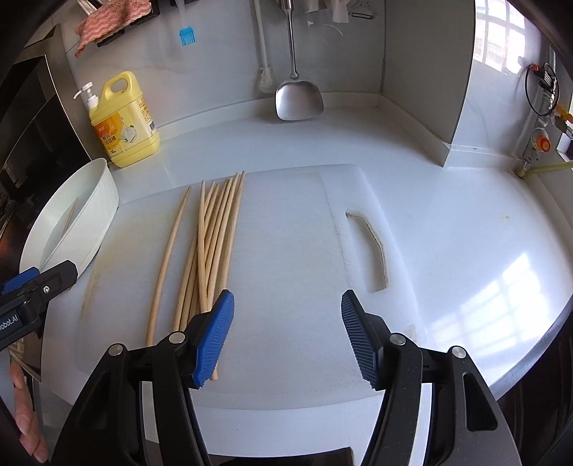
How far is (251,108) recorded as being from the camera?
425 millimetres

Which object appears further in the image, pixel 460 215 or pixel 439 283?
pixel 460 215

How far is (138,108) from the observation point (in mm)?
309

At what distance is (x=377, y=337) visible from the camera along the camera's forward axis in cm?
7.5

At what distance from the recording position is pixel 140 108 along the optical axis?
0.315m

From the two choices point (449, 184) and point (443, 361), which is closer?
point (443, 361)

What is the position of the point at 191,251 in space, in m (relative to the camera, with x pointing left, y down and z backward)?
(0.099, 0.006, -0.211)

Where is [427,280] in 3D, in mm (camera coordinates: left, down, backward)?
(-139, 36, -186)

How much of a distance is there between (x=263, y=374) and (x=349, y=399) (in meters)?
0.069

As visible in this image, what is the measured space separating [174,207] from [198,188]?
1.71 inches

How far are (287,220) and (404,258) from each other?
0.129 m

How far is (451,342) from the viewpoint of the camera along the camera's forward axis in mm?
146

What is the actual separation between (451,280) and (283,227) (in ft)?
0.622

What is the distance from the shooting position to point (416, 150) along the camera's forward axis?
1.054 feet

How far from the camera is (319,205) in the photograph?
24.1 centimetres

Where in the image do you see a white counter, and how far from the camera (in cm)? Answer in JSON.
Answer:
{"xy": [448, 221], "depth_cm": 22.6}

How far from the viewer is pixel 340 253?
0.204m
